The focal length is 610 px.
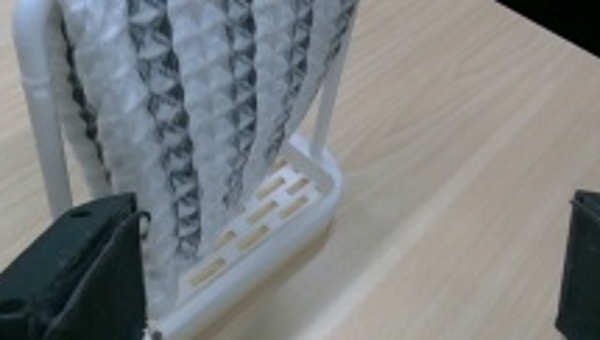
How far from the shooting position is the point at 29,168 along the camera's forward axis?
341 mm

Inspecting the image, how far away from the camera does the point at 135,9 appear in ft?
0.50

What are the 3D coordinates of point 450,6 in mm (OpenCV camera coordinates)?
(131, -142, 529)

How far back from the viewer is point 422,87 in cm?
44.8

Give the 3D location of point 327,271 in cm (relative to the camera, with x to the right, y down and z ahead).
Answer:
(1.5, 5.5, 32.7)

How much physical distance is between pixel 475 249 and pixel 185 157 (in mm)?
221

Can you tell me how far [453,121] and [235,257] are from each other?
0.659 ft

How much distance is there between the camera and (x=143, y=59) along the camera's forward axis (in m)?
0.16

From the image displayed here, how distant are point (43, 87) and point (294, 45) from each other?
0.307ft

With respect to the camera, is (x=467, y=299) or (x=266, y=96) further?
(x=467, y=299)

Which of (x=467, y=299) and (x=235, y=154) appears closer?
(x=235, y=154)

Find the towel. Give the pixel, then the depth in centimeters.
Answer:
(205, 32), 17.6 centimeters

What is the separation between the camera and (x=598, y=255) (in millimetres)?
85

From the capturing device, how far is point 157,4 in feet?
0.52

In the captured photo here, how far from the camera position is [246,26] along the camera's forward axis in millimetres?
193

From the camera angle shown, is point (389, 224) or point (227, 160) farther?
point (389, 224)

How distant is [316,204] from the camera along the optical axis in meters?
0.33

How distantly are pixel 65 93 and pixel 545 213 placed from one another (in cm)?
31.0
